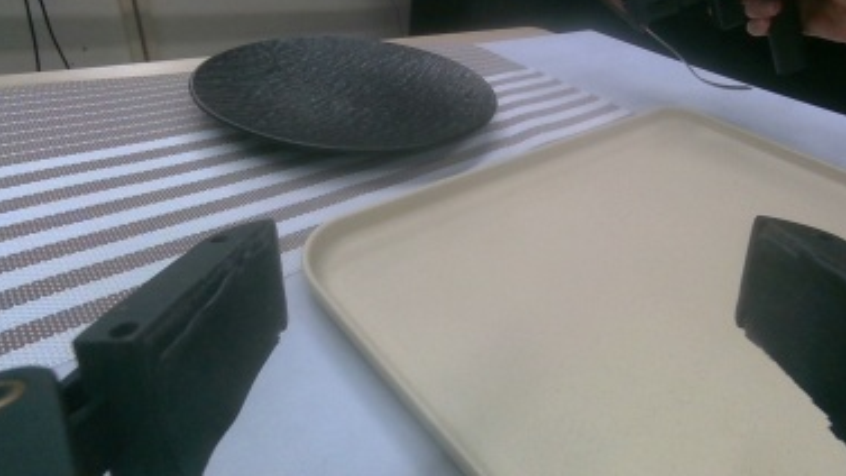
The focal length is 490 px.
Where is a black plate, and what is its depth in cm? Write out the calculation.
Position in the image: (324, 93)
Edge pixels: (191, 82), (495, 106)
Apparent size = sqrt((495 - 191)^2 + (106 - 82)^2) = 305 px
True size ≈ 20.4 cm
Distance = focal length * true size / apparent size = 490 * 20.4 / 305 = 32.8 cm
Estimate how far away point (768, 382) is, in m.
0.199
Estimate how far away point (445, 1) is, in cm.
159.2
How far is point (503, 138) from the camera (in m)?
0.361
